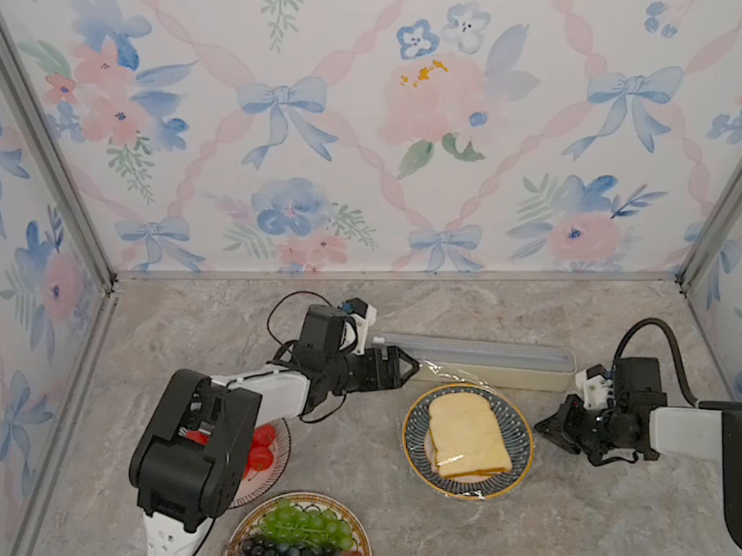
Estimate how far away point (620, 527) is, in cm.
90.7
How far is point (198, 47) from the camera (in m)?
0.92
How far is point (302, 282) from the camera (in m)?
1.23
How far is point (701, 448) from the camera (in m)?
0.65
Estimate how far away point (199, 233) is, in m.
1.19
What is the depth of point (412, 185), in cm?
111.3
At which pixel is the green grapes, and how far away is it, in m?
(285, 520), 0.874 m
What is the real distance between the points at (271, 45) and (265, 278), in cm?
46.6
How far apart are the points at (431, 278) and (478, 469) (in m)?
0.46
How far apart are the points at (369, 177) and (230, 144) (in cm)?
24.8
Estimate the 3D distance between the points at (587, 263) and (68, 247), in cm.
102.8
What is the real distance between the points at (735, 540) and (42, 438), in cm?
102.3
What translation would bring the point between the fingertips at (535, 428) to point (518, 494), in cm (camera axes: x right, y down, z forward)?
-4.6, 9.2, -6.9
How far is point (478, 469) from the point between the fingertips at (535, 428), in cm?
14.9
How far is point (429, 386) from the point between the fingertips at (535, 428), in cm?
18.8
